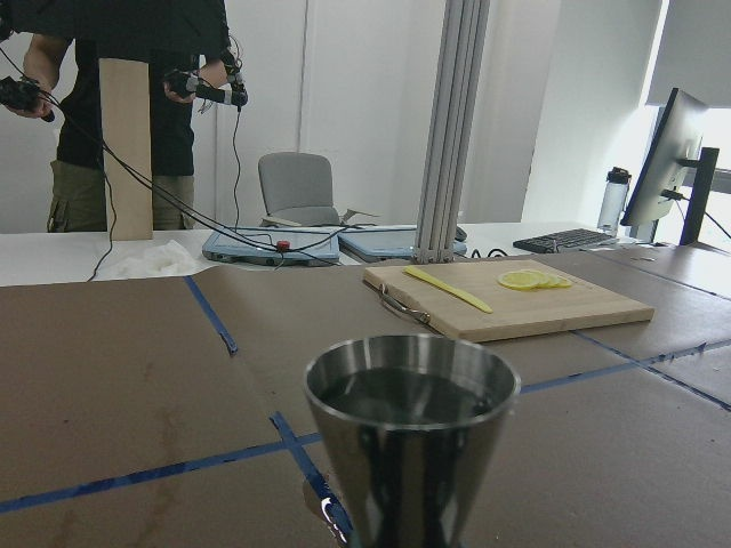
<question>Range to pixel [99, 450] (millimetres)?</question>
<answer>361 millimetres.</answer>
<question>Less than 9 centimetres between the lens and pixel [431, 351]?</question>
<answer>Nope.</answer>
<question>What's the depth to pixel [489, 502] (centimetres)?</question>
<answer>35 centimetres.</answer>
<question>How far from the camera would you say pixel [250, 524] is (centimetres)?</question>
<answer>31 centimetres.</answer>
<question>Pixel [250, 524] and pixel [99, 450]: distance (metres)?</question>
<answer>0.13 metres.</answer>
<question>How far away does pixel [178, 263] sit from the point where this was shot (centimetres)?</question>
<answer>102 centimetres.</answer>
